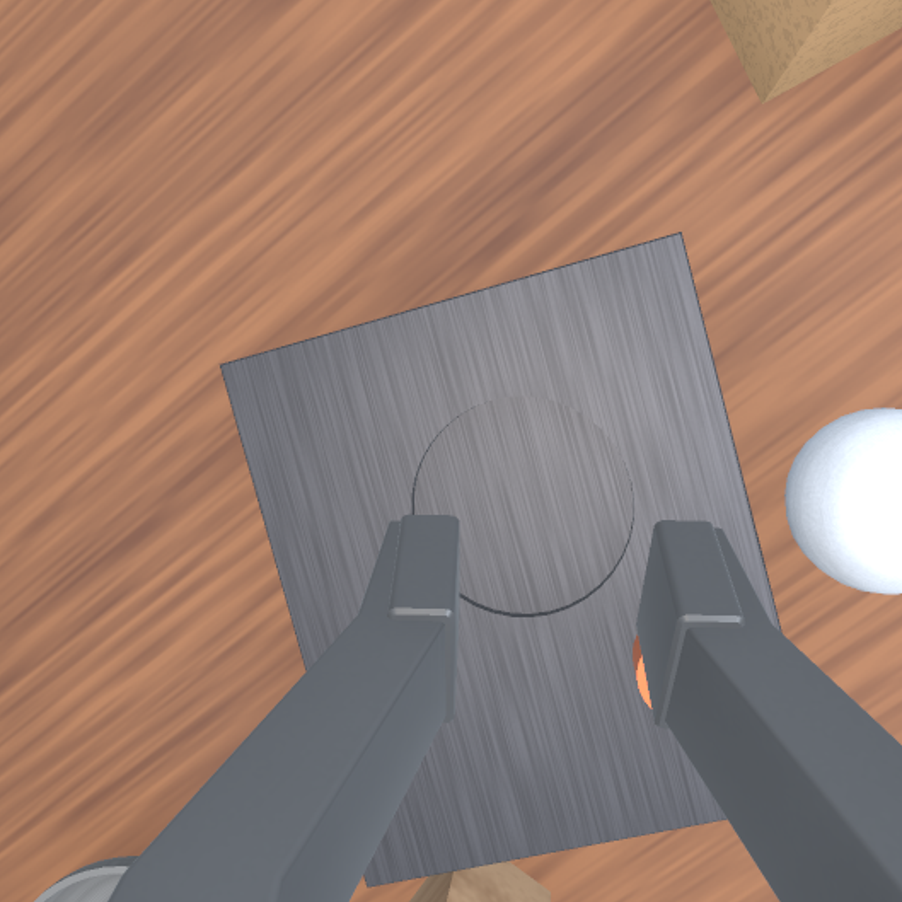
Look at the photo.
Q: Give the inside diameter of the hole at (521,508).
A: 2.0 inches
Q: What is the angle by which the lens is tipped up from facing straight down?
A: 10 degrees
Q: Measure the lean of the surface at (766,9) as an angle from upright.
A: 0 degrees
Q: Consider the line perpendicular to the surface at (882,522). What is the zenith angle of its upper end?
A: 22 degrees
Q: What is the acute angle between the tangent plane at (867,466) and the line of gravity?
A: 51 degrees
